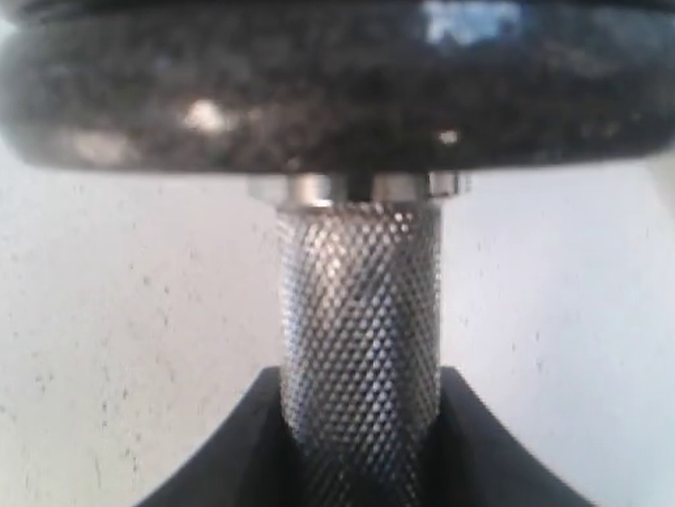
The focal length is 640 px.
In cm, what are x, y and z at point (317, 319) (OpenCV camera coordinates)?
(-0.3, 0.9, 8.3)

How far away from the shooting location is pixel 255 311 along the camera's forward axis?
0.584 ft

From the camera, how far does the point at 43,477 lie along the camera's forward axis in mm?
161

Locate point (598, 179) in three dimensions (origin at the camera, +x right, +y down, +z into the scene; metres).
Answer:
(0.083, -0.023, 0.203)

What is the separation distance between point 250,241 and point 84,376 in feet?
0.177

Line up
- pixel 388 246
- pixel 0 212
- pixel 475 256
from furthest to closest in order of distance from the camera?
pixel 475 256
pixel 0 212
pixel 388 246

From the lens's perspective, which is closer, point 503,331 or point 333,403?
point 333,403

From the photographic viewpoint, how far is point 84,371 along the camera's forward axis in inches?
6.49

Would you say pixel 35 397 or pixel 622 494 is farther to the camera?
pixel 622 494

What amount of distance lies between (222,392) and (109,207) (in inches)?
2.25

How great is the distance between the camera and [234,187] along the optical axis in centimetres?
17.8

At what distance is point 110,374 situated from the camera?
0.547 ft

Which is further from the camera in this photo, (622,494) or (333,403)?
(622,494)

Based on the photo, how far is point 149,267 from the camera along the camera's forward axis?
17.1cm

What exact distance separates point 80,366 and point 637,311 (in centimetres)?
16.7

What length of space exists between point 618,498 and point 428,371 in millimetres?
151

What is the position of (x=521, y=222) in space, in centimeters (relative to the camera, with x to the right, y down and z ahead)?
(5.6, -0.9, 19.5)

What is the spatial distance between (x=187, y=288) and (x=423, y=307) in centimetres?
10.2

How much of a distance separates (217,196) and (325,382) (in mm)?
103

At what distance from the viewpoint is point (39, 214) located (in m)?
0.163

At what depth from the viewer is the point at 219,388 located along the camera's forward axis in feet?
0.573

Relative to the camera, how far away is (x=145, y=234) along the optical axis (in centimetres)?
17.0

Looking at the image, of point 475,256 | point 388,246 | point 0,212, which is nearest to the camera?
point 388,246
